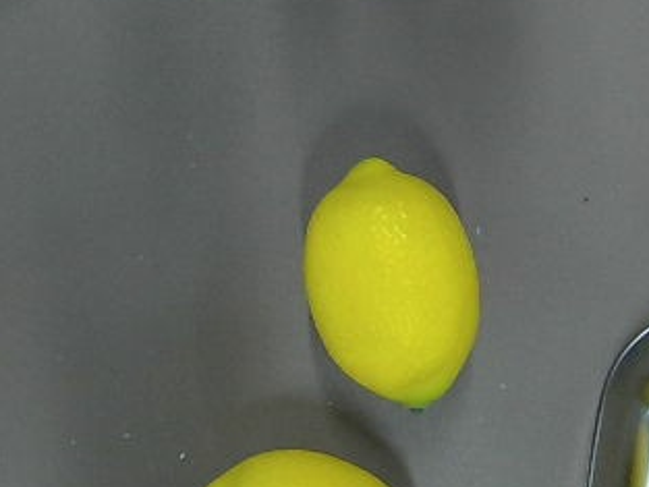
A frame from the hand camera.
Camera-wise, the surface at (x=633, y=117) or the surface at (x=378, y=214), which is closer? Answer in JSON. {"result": "surface at (x=378, y=214)"}
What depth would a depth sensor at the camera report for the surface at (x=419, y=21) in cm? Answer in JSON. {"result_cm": 39.6}
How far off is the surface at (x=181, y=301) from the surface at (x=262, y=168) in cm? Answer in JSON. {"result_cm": 6.4}
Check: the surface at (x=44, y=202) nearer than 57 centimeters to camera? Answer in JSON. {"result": true}
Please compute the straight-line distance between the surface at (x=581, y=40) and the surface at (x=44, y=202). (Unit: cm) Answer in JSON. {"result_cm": 23.4}
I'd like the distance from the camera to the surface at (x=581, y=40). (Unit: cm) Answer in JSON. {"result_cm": 39.5}
